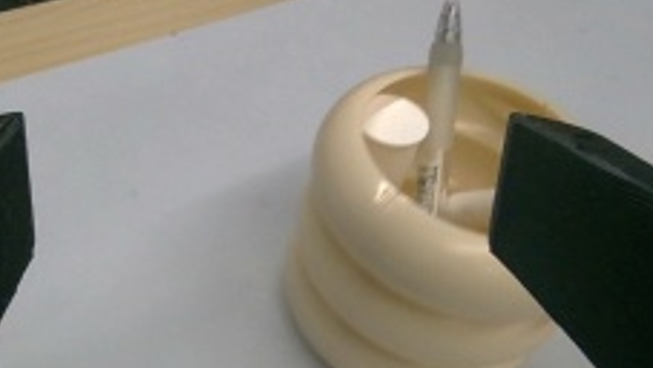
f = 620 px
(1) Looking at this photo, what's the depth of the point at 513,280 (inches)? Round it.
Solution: 8 inches or so.
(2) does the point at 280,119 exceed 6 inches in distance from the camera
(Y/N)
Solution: Y
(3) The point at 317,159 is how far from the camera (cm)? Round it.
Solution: Close to 21 centimeters.
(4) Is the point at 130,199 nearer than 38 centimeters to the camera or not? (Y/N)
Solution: Y
